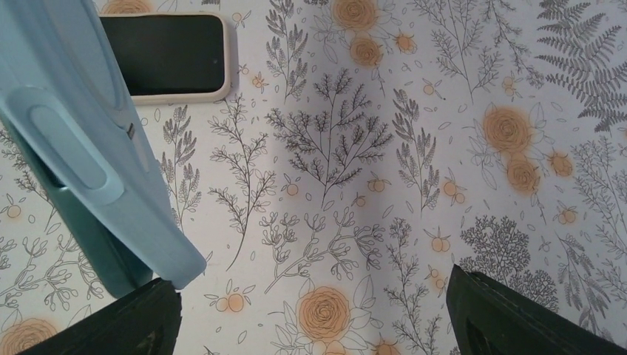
Q1. If a perception system reported the phone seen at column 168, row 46's side relative to the gripper in the camera view with left and right swapped by a bug, which side would it report, left or right?
A1. right

Q2. Someone facing the camera is told to glance toward the light-blue case seen at column 68, row 115. With 12 o'clock straight ahead, should they glance nearer 9 o'clock or 3 o'clock?
A2. 3 o'clock

